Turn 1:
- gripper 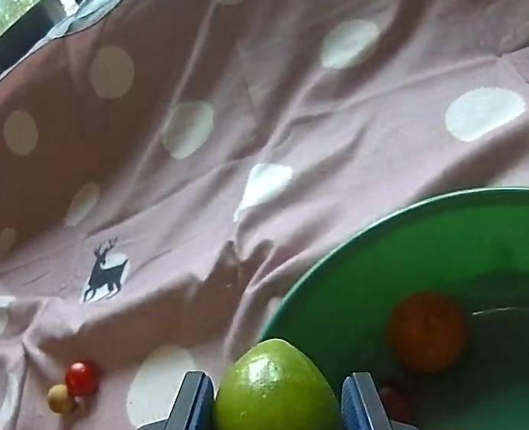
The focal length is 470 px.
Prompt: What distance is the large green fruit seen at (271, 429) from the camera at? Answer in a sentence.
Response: Measured from the camera, the large green fruit seen at (271, 429) is 10.1 cm away.

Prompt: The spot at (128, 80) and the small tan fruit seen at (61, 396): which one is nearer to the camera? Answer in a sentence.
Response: Between the spot at (128, 80) and the small tan fruit seen at (61, 396), the one more in the foreground is the small tan fruit seen at (61, 396).

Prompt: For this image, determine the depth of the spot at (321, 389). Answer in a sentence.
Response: The distance from the camera to the spot at (321, 389) is 11.1 cm.

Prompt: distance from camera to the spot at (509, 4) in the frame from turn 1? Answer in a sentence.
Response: The camera sees the spot at (509, 4) in the frame from turn 1 at a depth of 38.4 cm.

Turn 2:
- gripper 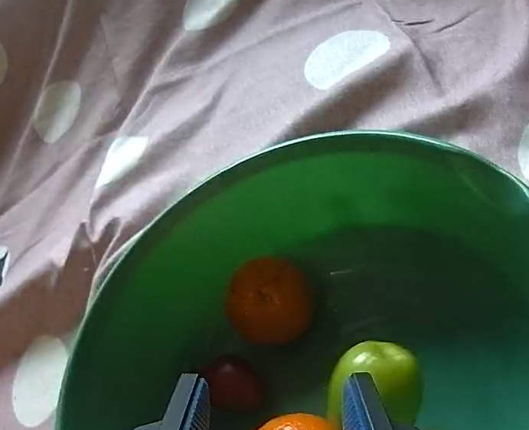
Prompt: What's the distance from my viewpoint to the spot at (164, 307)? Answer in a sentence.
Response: As far as I can tell, the spot at (164, 307) is 22.2 cm from the camera.

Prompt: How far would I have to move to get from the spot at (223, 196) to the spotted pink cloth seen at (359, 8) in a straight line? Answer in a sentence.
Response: The vector from the spot at (223, 196) to the spotted pink cloth seen at (359, 8) has a length of 25.1 cm.

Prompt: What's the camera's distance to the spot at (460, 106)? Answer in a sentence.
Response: Seen from the camera, the spot at (460, 106) lies at a depth of 26.3 cm.

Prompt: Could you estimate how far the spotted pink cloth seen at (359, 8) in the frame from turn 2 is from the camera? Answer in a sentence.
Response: From where the picture was taken, the spotted pink cloth seen at (359, 8) in the frame from turn 2 is about 37.2 cm away.

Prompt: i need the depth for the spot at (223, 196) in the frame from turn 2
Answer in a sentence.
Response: The spot at (223, 196) in the frame from turn 2 sits 21.4 cm from the camera.

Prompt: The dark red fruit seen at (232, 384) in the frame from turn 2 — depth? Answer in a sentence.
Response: Looking through the camera, the dark red fruit seen at (232, 384) in the frame from turn 2 is about 21.3 cm away.

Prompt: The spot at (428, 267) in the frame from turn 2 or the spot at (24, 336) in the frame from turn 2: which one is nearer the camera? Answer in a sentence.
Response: In the comparison between the spot at (428, 267) in the frame from turn 2 and the spot at (24, 336) in the frame from turn 2, the closer to the camera is the spot at (428, 267) in the frame from turn 2.

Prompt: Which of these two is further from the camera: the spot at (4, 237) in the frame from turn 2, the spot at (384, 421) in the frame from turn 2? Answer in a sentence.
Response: For the spot at (4, 237) in the frame from turn 2 versus the spot at (384, 421) in the frame from turn 2, the deeper object is the spot at (4, 237) in the frame from turn 2.

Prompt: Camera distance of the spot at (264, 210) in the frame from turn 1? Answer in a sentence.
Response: From the lens, the spot at (264, 210) in the frame from turn 1 is about 36.4 cm away.

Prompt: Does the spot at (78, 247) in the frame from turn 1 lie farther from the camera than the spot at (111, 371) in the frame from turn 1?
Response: yes

